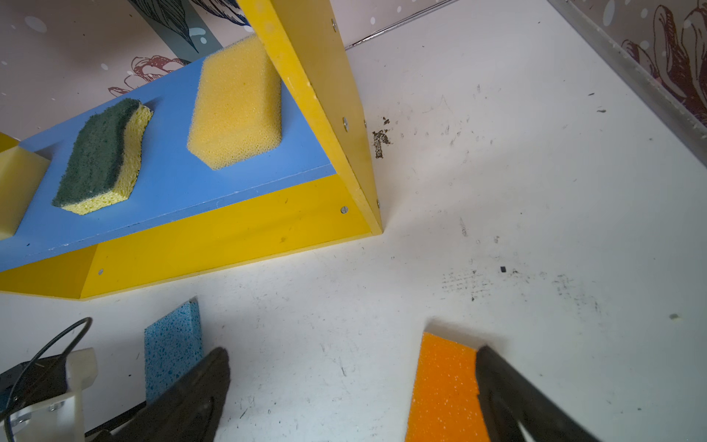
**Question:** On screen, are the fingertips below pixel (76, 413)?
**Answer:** no

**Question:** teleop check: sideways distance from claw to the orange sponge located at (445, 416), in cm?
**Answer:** right 7.6

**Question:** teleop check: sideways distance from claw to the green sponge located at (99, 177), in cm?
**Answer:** left 23.1

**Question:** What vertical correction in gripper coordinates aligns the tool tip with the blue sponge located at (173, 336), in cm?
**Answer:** down 18.1

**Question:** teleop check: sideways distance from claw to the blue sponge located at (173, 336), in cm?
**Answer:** left 23.2

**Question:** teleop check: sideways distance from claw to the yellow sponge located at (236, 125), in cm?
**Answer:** left 8.7

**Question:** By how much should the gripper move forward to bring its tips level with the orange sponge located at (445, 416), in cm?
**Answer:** 5.3

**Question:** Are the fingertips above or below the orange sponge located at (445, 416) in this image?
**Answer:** above

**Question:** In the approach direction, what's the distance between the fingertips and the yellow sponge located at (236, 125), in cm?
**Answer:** 13.1

